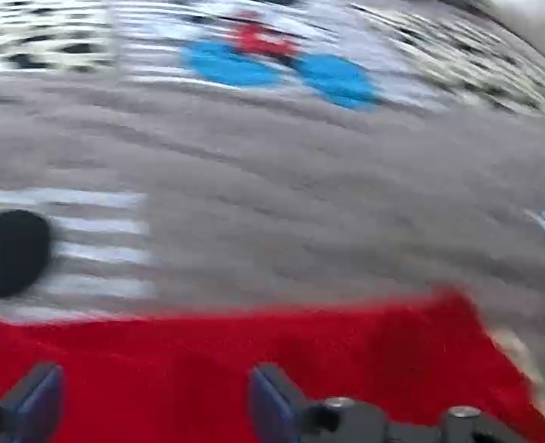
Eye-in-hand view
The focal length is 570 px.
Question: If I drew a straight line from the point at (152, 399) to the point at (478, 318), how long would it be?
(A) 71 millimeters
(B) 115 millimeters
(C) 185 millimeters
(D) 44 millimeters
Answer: (C) 185 millimeters

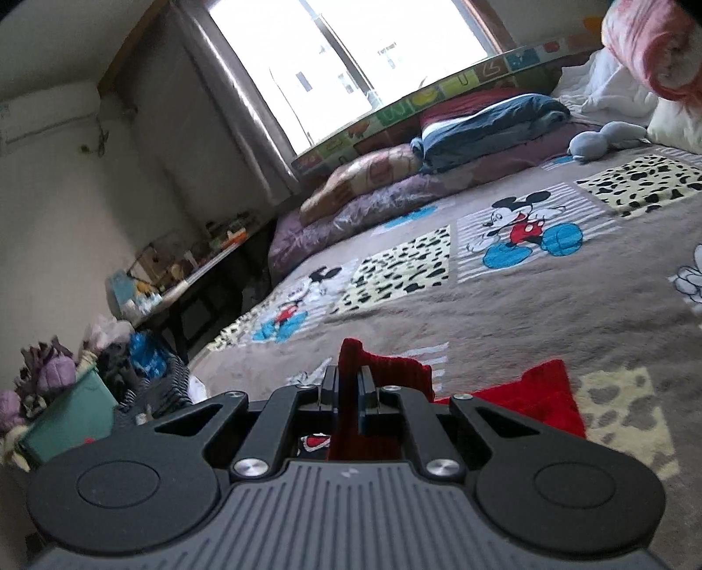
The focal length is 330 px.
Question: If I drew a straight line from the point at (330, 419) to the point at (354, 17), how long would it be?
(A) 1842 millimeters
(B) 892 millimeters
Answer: (A) 1842 millimeters

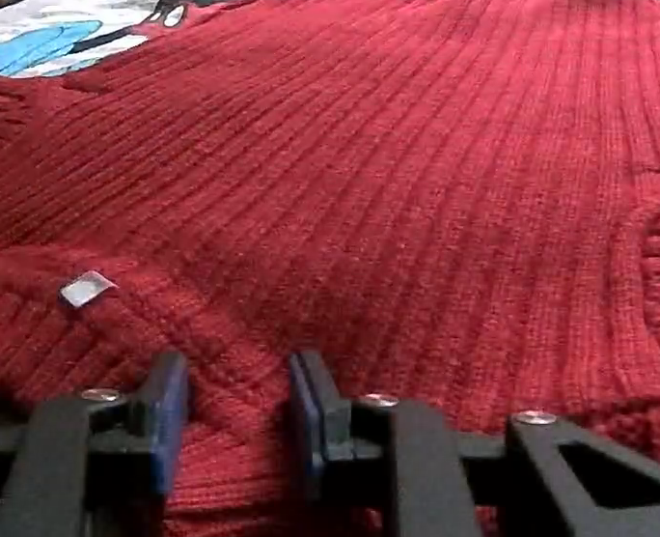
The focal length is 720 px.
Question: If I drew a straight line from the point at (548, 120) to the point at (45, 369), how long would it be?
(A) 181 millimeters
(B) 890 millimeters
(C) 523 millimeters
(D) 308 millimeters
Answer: (A) 181 millimeters

